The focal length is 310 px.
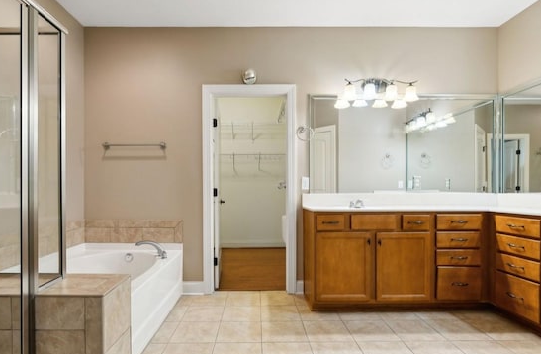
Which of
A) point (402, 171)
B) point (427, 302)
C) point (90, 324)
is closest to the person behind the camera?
point (90, 324)

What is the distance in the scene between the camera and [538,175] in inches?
107

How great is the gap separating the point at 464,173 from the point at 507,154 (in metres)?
0.38

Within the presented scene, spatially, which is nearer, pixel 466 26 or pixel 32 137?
pixel 32 137

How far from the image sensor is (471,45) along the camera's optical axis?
10.5ft

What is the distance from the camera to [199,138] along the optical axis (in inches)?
118

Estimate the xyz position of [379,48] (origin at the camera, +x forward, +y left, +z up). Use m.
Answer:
(3.13, -1.04, 1.23)

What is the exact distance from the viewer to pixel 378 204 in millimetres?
3030

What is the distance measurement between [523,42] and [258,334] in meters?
3.38

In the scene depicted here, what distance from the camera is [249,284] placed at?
331 centimetres

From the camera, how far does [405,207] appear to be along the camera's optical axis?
110 inches

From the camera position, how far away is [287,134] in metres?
3.04

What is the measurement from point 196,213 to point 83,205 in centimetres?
109

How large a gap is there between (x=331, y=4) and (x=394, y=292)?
2.44m

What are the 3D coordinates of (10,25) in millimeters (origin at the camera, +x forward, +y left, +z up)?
(1473, 1252, 729)

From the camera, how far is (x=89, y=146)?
9.69ft

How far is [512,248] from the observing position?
2.42m

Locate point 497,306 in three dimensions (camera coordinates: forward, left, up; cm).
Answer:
(254, -180, -103)

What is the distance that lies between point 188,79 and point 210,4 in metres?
0.68

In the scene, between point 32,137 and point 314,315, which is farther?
point 314,315

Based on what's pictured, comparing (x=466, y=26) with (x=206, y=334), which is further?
(x=466, y=26)

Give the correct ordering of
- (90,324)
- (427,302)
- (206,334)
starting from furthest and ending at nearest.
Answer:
1. (427,302)
2. (206,334)
3. (90,324)

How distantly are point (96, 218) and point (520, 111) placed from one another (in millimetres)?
4029
